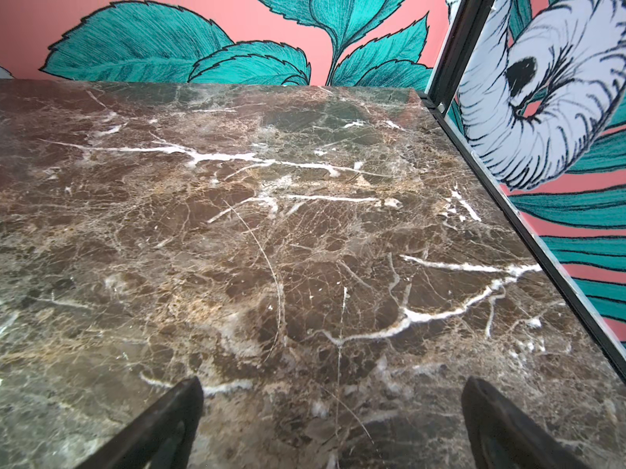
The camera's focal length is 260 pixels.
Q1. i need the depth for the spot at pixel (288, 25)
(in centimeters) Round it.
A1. 34 cm.

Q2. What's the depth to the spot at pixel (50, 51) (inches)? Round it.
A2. 13 in.

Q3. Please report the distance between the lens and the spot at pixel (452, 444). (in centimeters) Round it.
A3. 13 cm.

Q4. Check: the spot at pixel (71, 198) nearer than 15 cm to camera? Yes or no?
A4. No.

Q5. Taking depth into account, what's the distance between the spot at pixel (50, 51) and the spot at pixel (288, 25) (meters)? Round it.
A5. 0.29 m.

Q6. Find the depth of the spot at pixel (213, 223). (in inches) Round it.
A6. 8 in.

